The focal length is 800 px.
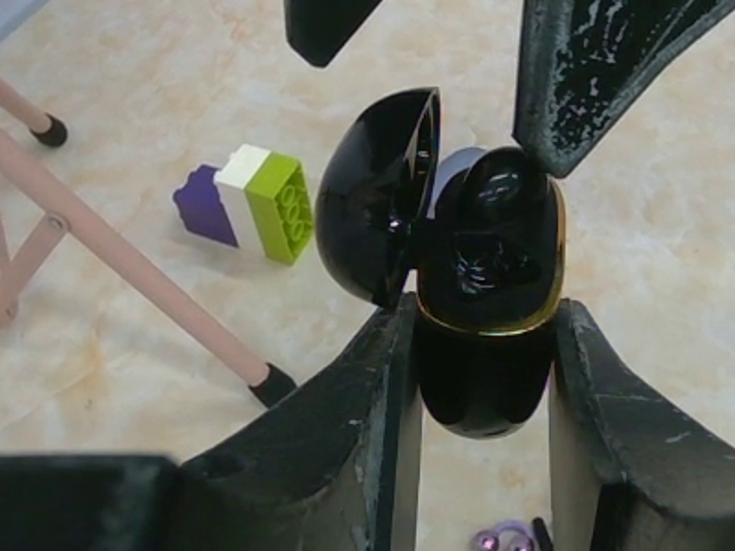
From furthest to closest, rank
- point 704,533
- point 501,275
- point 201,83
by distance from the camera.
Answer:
point 201,83, point 501,275, point 704,533

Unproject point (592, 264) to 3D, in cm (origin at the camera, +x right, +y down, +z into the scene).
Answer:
(13.9, -0.7, 47.8)

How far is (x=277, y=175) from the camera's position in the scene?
1.517 feet

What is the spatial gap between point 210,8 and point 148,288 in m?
0.377

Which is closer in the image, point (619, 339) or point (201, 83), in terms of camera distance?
point (619, 339)

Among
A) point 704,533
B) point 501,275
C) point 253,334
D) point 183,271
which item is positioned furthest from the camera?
point 183,271

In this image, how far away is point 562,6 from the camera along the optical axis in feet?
0.373

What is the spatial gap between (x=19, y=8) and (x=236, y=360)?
45.6 cm

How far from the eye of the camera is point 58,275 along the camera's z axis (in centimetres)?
52.1

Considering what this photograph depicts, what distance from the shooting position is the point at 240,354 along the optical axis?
1.370ft

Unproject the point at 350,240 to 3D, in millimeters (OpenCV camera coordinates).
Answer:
(-2, -5, 114)

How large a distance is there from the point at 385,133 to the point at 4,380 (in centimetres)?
41.4

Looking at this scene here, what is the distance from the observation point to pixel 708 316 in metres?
0.447

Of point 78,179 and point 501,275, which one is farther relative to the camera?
point 78,179

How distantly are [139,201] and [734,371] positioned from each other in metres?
0.389

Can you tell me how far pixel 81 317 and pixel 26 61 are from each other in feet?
0.876

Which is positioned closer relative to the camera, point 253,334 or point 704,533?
point 704,533

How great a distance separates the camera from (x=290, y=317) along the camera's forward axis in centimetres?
48.2

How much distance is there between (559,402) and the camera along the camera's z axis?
0.112 m

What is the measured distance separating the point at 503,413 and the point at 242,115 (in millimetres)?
501

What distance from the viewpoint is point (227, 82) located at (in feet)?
2.025

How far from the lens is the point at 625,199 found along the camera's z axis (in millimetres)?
506

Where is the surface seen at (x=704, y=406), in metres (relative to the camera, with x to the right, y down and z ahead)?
(0.182, 0.071, 0.415)
